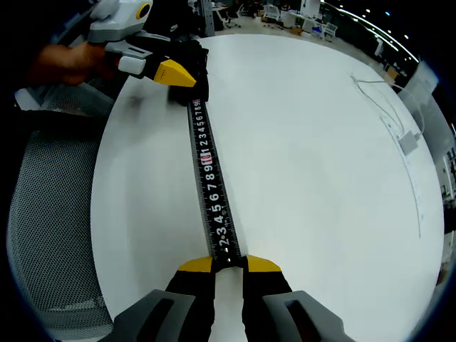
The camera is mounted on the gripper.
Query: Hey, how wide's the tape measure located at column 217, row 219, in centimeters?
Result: about 2.3 centimeters
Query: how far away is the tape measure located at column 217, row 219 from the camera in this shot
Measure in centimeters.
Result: about 11.7 centimeters
